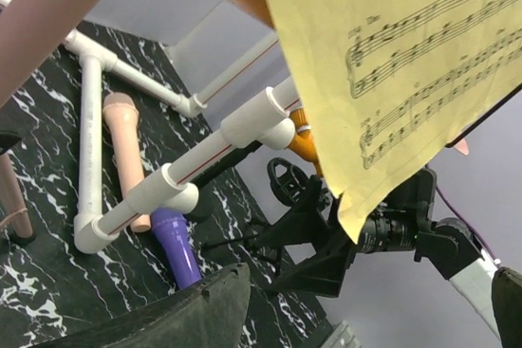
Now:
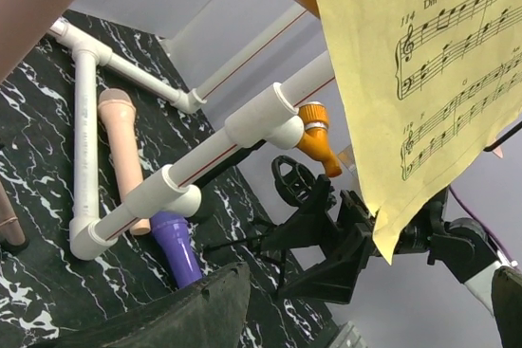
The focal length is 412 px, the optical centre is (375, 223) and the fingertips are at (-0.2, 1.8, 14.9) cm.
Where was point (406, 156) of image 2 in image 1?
[366, 148]
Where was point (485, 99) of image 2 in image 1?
[440, 100]
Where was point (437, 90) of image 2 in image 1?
[389, 91]
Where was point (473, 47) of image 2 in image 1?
[420, 55]
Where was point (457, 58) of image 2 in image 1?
[406, 64]
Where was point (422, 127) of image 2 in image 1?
[380, 123]
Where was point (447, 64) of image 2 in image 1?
[397, 69]
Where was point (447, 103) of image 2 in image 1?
[402, 102]
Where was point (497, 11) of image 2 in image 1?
[439, 25]
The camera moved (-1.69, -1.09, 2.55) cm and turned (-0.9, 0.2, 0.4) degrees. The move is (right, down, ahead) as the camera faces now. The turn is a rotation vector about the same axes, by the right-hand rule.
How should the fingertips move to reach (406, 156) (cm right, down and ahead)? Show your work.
Match in image 1: (366, 148)
Lens distortion: small
Corrected for the turn = (366, 148) rotated by (0.9, -0.2, -0.4) degrees = (364, 141)
Parallax in x = 364 - 406 = -42 px
Pixels from centre = 364 - 375 = -11 px
Depth = (focal length · move right - pixels from centre · move ahead) / parallax = (412 · (-1.69) - (-11) · 2.55) / (-42) = (-696.28 - (-28.05)) / (-42) = -668.23 / (-42) = 15.9 cm
Right of the camera = (x - centre x) · depth / focal length = (406 - 375) · 15.9 / 412 = 1.2 cm
Down from the camera = (y - centre y) · depth / focal length = (156 - 223) · 15.9 / 412 = -2.6 cm
From the fingertips = (right, down, depth) - fingertips = (1.2, -2.6, 15.9) - (-0.2, 1.8, 14.9) = (1.4, -4.4, 1.0) cm
Between the fingers? no
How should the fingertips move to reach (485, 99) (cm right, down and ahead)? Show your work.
Match in image 1: (440, 100)
Lens distortion: small
Corrected for the turn = (440, 100) rotated by (0.9, -0.2, -0.4) degrees = (438, 93)
Parallax in x = 438 - 485 = -47 px
Pixels from centre = 438 - 375 = 63 px
Depth = (focal length · move right - pixels from centre · move ahead) / parallax = (412 · (-1.69) - 63 · 2.55) / (-47) = (-696.28 - 160.65) / (-47) = -856.93 / (-47) = 18.2 cm
Right of the camera = (x - centre x) · depth / focal length = (485 - 375) · 18.2 / 412 = 4.9 cm
Down from the camera = (y - centre y) · depth / focal length = (99 - 223) · 18.2 / 412 = -5.5 cm
From the fingertips = (right, down, depth) - fingertips = (4.9, -5.5, 18.2) - (-0.2, 1.8, 14.9) = (5.1, -7.3, 3.3) cm
Between the fingers? no
